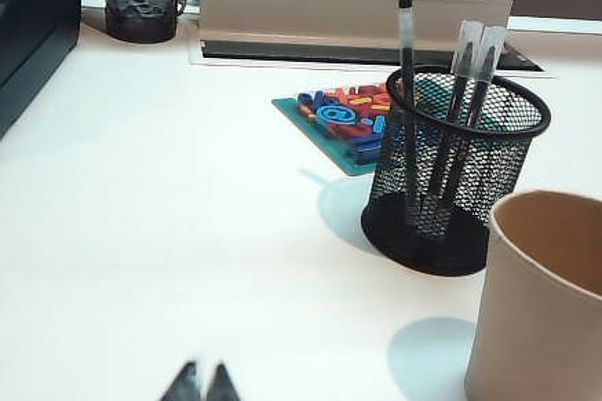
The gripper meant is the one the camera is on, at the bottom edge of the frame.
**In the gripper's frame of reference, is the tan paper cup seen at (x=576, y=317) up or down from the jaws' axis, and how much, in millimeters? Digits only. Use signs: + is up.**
-87

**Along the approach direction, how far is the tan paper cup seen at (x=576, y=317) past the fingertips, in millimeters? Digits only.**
104

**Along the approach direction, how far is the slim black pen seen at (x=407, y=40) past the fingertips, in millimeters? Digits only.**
282

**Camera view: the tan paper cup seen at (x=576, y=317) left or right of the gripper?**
right

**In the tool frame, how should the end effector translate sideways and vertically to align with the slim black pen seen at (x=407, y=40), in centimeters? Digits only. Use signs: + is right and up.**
[+9, -5]

